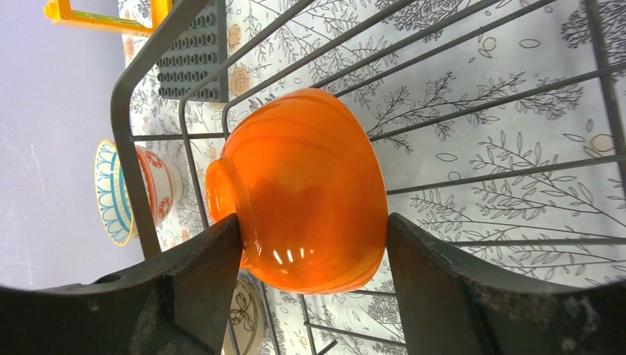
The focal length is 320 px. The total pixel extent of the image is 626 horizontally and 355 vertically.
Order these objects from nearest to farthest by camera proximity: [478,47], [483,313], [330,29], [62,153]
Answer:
[483,313]
[478,47]
[330,29]
[62,153]

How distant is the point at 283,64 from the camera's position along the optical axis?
0.804 ft

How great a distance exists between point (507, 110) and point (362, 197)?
86mm

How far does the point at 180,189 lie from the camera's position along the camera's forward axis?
0.396 meters

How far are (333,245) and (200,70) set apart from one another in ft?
0.830

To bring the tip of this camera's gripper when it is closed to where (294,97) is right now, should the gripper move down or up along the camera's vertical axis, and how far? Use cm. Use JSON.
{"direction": "up", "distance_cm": 5.6}

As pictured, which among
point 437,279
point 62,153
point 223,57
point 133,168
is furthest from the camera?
point 62,153

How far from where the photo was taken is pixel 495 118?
155 millimetres

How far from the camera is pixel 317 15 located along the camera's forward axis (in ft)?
0.706

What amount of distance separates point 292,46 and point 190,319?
203 millimetres

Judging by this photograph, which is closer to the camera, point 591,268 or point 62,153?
point 591,268

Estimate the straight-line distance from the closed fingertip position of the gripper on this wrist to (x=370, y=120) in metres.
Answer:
0.085

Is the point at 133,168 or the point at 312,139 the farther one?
the point at 133,168

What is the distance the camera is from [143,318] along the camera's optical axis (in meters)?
0.065

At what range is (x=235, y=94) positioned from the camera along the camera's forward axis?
11.52 inches

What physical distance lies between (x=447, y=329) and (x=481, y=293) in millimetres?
22

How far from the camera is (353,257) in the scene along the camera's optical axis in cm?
13.2

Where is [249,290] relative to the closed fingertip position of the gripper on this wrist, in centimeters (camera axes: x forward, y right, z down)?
(16.2, -6.5, 8.8)

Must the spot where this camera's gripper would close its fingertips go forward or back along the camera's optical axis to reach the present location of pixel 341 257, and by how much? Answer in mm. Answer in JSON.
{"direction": "back", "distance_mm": 19}

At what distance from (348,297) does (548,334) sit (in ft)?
0.666

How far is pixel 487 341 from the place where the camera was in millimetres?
62

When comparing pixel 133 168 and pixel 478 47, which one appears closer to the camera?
pixel 478 47

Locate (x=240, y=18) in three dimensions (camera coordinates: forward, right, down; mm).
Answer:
(269, -64, -138)

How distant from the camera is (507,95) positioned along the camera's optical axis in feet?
0.491

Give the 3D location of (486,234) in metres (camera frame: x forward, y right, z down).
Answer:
(0.167, 0.089, 0.028)

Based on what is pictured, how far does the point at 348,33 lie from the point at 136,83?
0.388 ft

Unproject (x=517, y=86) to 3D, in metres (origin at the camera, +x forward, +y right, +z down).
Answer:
(0.146, 0.093, -0.044)
